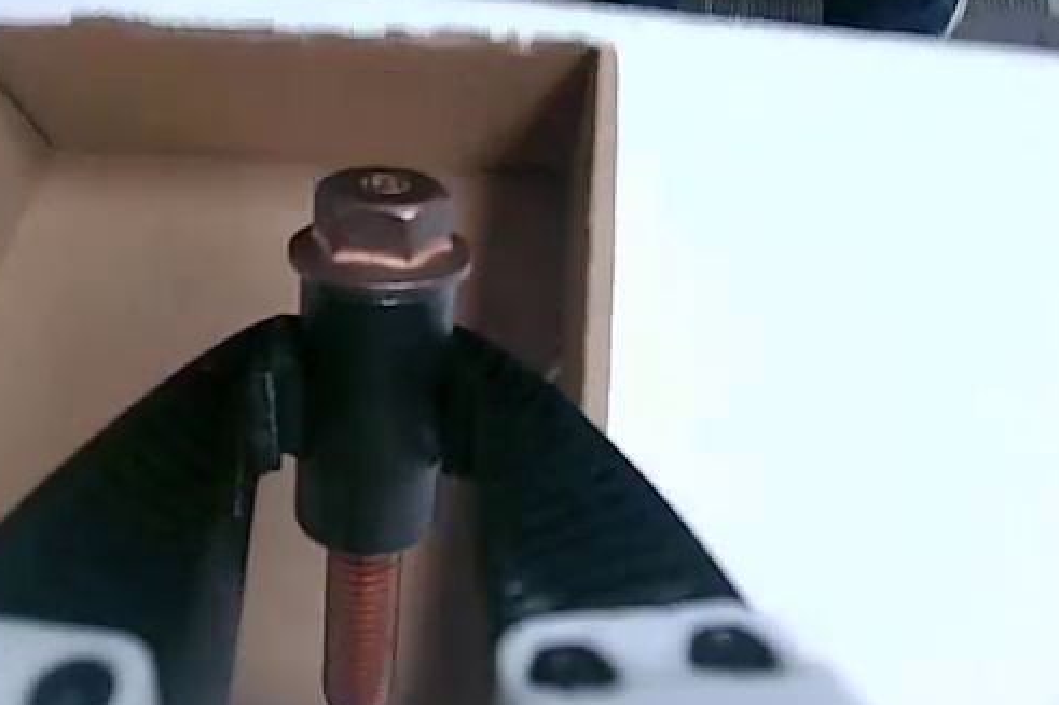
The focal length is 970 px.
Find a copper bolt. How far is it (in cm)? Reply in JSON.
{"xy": [363, 583], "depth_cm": 14.2}
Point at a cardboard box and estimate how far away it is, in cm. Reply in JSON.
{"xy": [85, 190], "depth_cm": 26.8}
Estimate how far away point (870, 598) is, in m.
0.194
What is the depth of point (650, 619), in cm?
8.1
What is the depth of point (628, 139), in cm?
26.2
